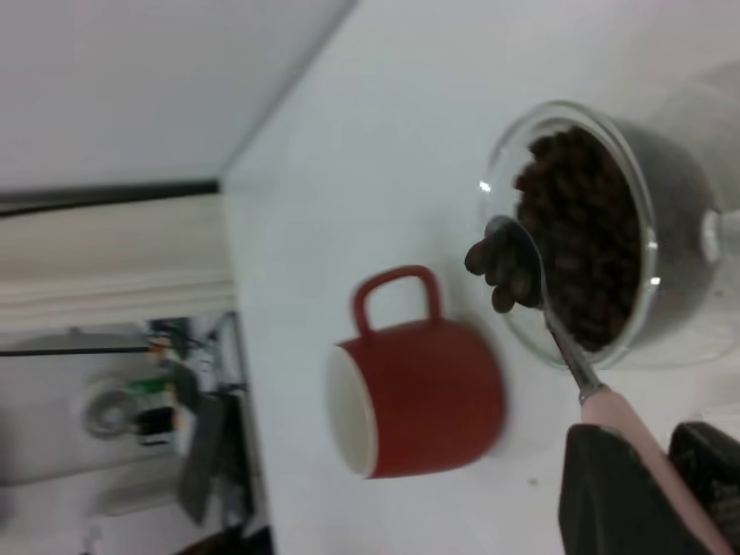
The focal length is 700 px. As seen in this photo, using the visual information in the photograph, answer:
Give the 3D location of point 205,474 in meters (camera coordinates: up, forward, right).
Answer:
(-0.391, 1.447, -0.325)

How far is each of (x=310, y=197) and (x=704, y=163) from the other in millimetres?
439

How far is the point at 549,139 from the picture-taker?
0.248 m

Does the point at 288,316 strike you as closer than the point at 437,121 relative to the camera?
No

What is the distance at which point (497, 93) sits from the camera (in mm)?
377

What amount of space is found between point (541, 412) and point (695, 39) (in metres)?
0.201

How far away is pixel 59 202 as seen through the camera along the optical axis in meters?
1.012

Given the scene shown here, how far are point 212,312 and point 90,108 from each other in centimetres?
41.0

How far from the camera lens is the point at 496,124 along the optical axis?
0.382 metres

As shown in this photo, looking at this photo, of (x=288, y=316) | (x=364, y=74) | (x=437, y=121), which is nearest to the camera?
(x=437, y=121)

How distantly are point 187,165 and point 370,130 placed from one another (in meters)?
0.459

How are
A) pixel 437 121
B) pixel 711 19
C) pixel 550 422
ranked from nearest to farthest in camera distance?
pixel 711 19, pixel 550 422, pixel 437 121

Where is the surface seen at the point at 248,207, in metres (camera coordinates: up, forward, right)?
(0.096, 0.880, -0.145)

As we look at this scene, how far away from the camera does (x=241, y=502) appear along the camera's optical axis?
1435 millimetres

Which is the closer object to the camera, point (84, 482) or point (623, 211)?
point (623, 211)

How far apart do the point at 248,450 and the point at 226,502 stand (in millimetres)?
223

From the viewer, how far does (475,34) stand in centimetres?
38.9

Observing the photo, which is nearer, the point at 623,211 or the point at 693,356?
the point at 623,211

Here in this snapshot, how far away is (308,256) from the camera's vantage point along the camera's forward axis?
696 millimetres

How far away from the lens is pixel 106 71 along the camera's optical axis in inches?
24.02

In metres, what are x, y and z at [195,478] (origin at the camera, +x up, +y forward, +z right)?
(-0.417, 1.517, -0.360)

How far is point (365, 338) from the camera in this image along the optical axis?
0.408 m

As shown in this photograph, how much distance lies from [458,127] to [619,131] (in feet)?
0.693
